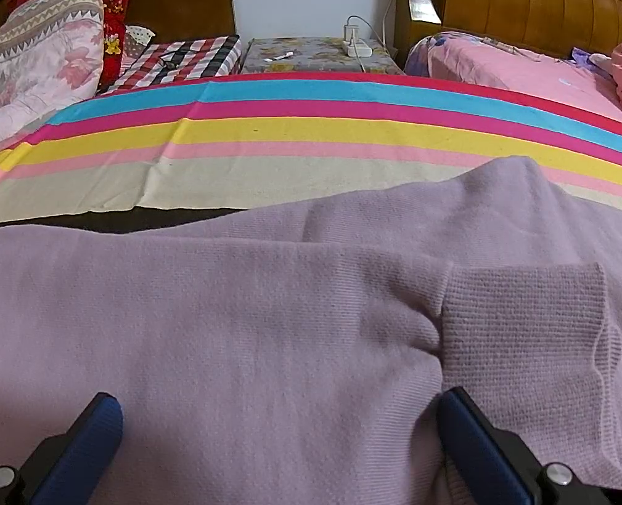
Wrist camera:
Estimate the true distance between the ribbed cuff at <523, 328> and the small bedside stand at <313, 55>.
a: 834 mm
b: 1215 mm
b
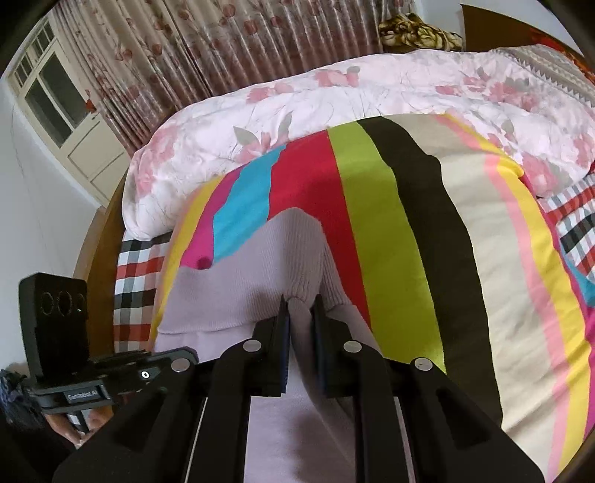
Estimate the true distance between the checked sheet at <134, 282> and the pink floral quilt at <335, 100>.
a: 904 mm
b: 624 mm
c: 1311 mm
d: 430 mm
b
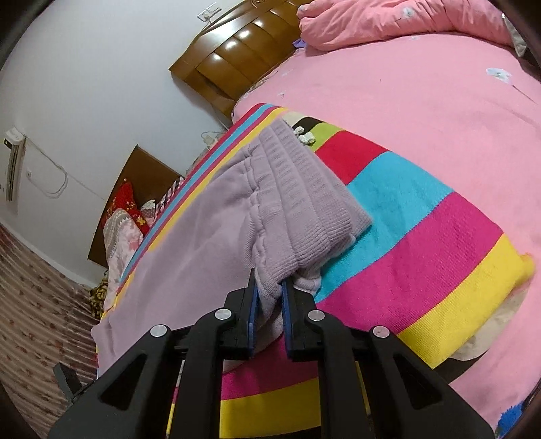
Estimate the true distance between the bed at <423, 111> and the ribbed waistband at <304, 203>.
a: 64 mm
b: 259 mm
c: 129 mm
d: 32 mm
b
